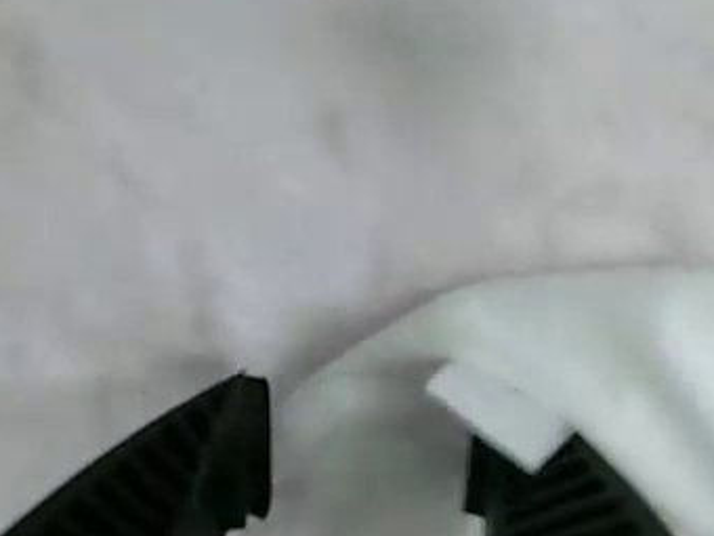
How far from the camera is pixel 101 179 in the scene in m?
0.11

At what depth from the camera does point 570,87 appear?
4.24 inches

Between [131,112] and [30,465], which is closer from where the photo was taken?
[131,112]

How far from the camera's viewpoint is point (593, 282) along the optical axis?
122 mm

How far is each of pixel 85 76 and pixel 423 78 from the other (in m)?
0.04

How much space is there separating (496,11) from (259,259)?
41 millimetres

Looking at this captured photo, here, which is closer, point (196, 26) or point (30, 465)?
point (196, 26)

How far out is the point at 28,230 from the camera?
0.12 meters

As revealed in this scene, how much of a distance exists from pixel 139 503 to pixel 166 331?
28mm

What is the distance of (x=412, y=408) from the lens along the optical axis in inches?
5.06

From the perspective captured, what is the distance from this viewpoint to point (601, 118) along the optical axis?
0.11m

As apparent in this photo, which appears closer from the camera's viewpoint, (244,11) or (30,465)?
(244,11)

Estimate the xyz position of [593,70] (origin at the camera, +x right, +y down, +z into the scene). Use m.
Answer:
(0.026, -0.022, 0.107)

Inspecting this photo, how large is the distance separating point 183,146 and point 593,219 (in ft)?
0.17

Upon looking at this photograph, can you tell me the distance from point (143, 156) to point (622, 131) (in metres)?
0.06

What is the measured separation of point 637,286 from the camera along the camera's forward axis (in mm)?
120

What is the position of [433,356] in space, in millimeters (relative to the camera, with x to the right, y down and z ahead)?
(10, 12, 124)

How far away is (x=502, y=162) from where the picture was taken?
113 mm

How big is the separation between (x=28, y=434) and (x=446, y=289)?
6.4 centimetres

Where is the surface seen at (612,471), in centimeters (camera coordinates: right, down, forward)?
(2.9, 2.3, 11.0)

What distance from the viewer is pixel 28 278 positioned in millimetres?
120
